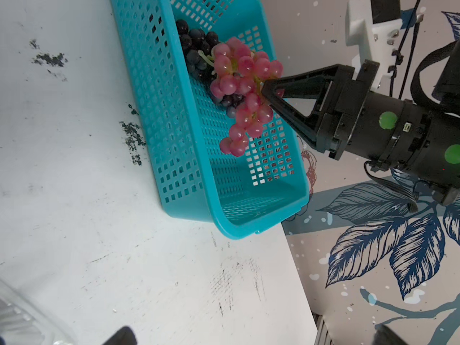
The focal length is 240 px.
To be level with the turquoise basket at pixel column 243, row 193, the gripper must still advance 32.6 cm.
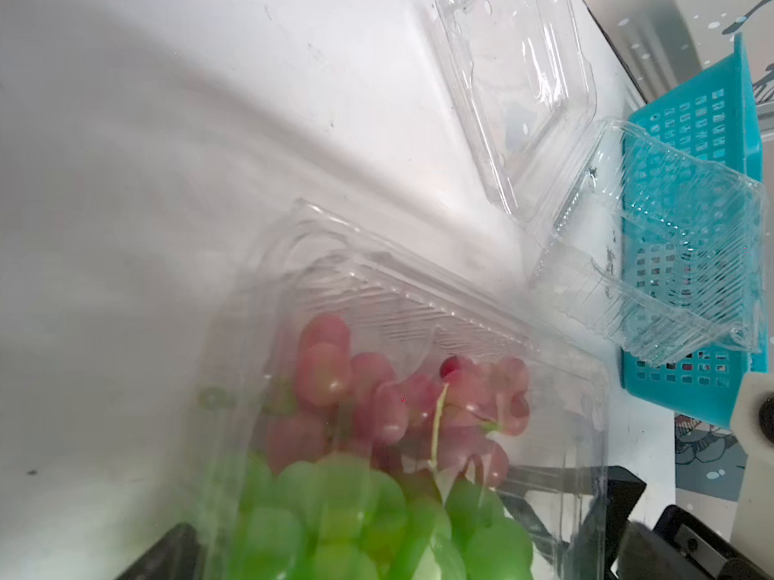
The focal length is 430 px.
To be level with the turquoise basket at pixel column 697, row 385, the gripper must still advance 24.7 cm.
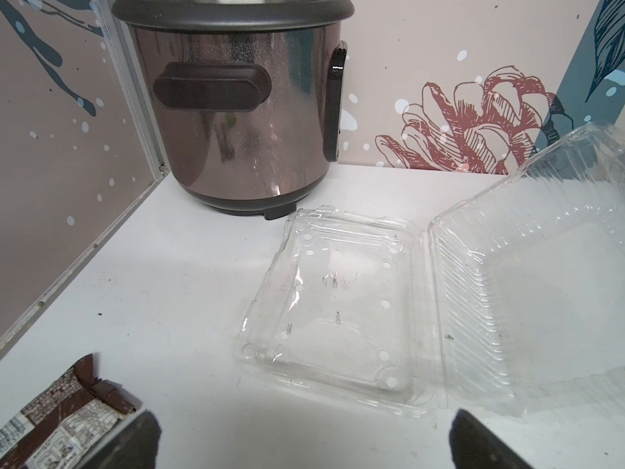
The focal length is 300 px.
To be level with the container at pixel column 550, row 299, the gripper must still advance 14.4 cm.
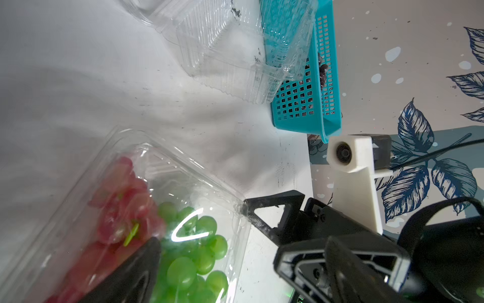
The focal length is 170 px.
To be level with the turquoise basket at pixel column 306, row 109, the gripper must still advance 23.9 cm.
